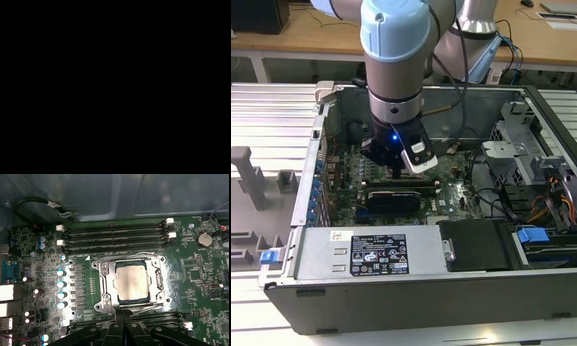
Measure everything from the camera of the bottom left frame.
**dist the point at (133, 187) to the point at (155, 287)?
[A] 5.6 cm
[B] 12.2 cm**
[B]

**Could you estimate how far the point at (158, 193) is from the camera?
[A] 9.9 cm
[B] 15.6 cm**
[B]

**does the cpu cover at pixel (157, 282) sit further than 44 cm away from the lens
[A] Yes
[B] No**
[B]

